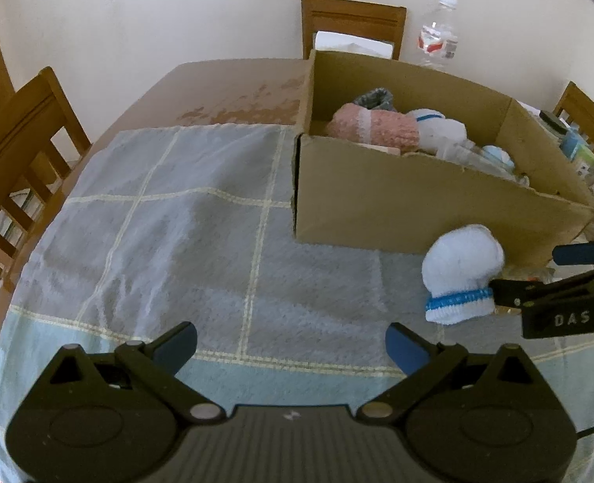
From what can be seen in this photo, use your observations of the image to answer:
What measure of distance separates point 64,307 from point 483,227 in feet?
1.198

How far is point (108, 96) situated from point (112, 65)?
0.192 metres

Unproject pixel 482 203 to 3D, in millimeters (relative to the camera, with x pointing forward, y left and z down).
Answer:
(183, -137, -30)

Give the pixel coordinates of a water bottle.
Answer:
[438,35]

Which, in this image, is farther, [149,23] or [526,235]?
[149,23]

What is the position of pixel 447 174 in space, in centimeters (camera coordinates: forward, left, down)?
(17.0, -9.8, -4.5)

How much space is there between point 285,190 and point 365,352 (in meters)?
0.177

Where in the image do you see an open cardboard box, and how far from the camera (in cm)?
(412, 211), 20.3 cm

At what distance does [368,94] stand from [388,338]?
0.271m

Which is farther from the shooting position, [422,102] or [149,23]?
[149,23]

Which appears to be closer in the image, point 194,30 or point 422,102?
point 422,102

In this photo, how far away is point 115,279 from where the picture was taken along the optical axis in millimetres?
221

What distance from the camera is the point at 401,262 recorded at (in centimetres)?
24.7

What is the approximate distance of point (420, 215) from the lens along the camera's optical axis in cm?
20.6

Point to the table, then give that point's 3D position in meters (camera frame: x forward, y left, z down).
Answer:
[232, 90], at (0.465, 0.113, -0.271)

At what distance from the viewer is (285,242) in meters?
0.257

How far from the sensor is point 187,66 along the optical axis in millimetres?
577

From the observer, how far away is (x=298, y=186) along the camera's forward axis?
0.205 m

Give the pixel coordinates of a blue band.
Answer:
(460, 299)

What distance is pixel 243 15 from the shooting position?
87.7cm

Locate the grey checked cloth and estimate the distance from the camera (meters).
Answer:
(177, 235), 0.248 meters

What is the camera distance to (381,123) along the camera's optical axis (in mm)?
241
